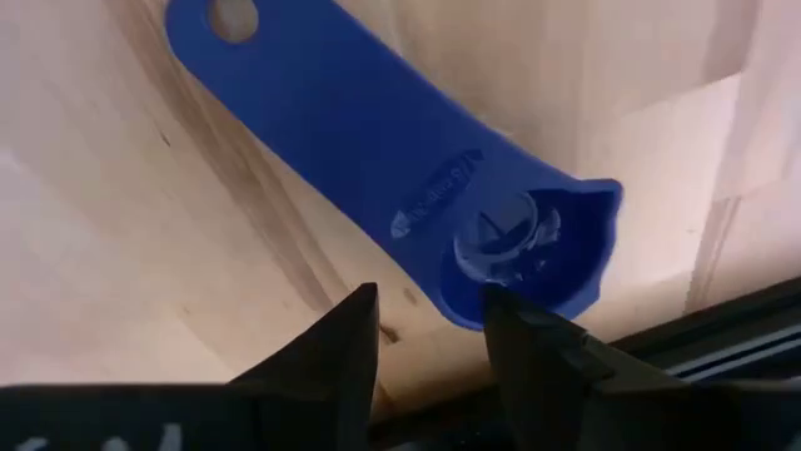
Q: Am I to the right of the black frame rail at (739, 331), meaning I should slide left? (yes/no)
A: No.
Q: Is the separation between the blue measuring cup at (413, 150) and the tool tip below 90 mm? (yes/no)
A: Yes.
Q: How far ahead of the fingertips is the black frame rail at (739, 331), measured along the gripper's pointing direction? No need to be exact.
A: Around 6 cm.
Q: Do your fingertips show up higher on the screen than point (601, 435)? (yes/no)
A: Yes.
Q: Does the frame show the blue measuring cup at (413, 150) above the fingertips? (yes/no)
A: Yes.
